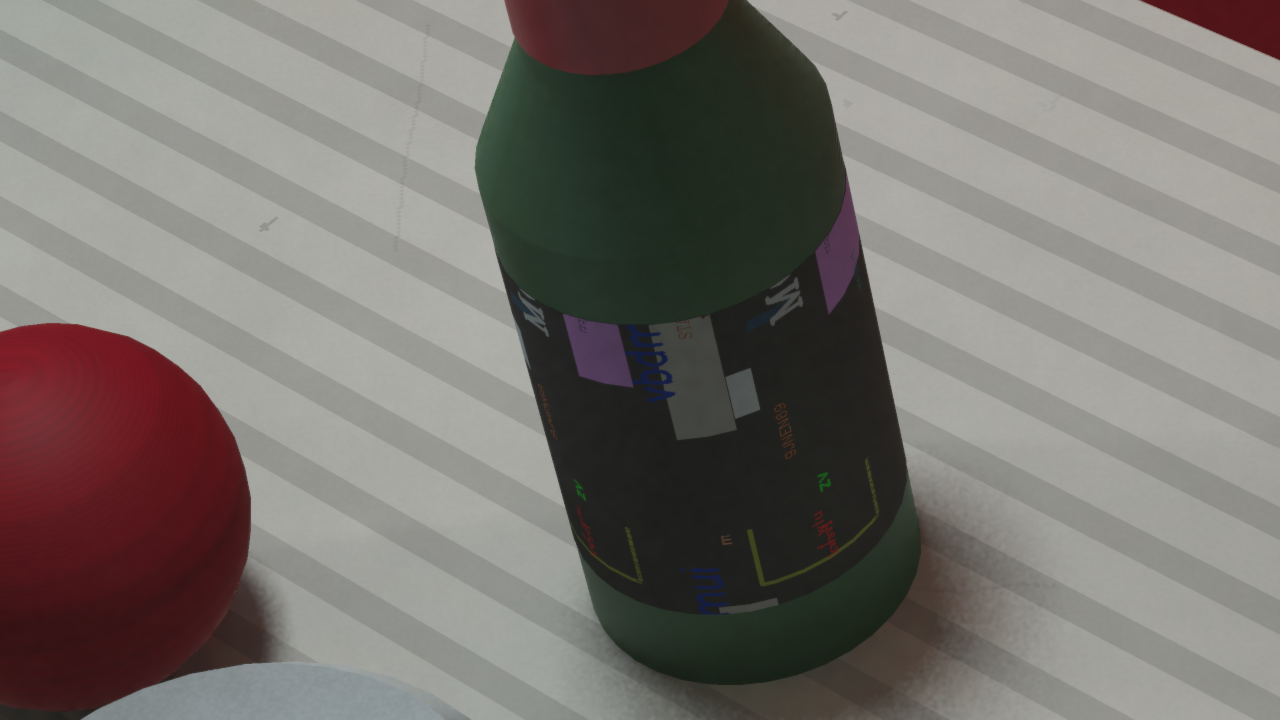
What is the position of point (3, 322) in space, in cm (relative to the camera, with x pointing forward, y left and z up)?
(82.3, 10.3, 0.6)

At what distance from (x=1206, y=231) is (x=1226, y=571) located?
7.3 centimetres

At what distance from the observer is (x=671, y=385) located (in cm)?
69.4

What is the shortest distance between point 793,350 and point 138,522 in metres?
0.098

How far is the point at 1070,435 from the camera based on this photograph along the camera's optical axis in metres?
0.759

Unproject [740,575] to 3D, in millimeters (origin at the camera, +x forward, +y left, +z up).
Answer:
(719, -14, -30)

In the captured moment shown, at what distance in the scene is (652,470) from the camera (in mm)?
706

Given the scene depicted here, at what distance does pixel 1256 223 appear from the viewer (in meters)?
0.786

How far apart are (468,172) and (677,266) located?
15.4 cm

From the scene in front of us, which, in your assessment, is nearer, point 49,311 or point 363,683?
point 363,683

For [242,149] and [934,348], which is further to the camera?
[242,149]

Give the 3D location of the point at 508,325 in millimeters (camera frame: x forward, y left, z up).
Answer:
(800, 21, 5)

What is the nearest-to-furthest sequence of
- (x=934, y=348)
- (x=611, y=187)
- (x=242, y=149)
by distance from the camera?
(x=611, y=187) < (x=934, y=348) < (x=242, y=149)

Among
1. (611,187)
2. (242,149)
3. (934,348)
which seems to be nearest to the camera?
(611,187)

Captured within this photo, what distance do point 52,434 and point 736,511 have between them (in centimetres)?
9.7

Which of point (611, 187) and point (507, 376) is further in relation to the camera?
point (507, 376)

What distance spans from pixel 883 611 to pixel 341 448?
0.321ft

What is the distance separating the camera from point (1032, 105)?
2.675ft

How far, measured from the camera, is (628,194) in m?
0.675

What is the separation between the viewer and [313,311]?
0.811 meters

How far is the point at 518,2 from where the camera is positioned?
26.30 inches

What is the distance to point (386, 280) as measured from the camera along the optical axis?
0.813 metres

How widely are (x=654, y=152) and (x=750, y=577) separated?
0.075m
